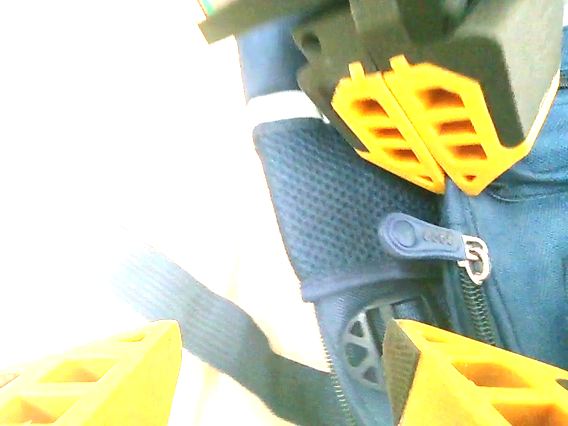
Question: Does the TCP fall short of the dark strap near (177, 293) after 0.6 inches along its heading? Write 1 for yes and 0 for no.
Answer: 1

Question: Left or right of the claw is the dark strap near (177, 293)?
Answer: The side of the gripper that the dark strap near (177, 293) is on is the left.

